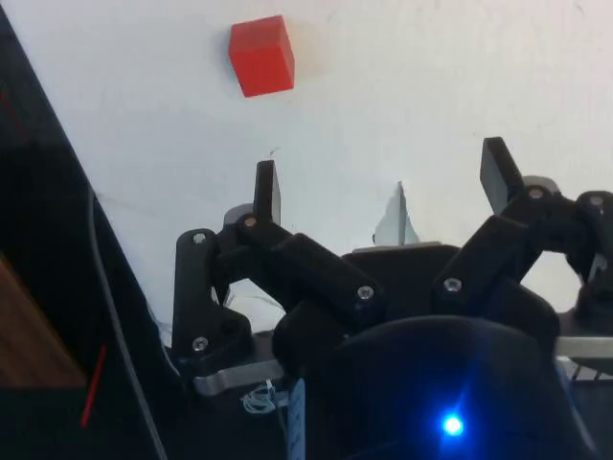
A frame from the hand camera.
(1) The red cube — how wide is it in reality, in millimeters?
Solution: 56 millimeters wide.
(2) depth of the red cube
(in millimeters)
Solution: It's 514 millimeters away.
